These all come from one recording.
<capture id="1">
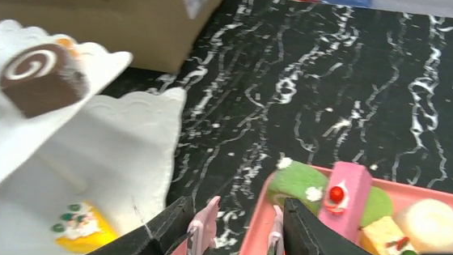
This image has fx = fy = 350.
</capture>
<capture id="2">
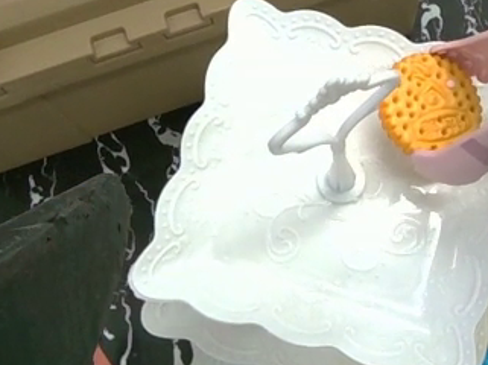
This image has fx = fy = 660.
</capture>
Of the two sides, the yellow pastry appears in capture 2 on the right.
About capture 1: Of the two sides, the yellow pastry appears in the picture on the left.
